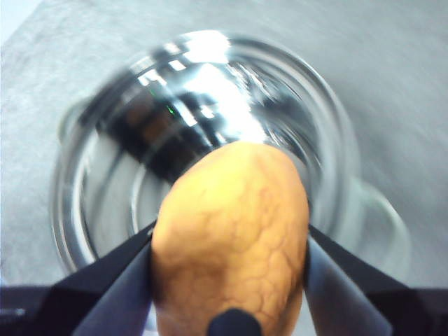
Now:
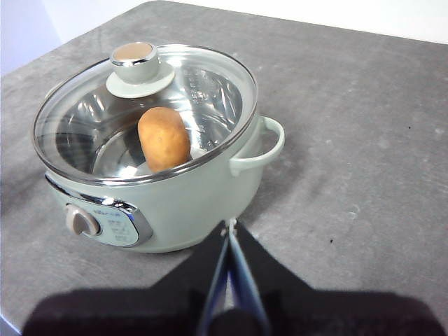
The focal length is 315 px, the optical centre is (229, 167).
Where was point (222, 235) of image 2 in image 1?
on the gripper
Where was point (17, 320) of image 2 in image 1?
out of view
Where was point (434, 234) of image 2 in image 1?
out of view
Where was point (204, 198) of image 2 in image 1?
hidden
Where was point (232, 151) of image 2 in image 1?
hidden
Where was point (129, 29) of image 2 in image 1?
out of view
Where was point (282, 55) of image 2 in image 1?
out of view
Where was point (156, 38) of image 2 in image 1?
out of view
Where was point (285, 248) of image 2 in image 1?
hidden
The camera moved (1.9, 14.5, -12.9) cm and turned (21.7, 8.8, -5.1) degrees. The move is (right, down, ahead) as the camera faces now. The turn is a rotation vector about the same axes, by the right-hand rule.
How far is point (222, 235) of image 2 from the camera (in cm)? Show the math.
In image 1: it moves with the camera, so can't triangulate
Depth: about 11.2 cm
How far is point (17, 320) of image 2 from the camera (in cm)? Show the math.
In image 1: out of view, so can't triangulate
Depth: about 33.0 cm
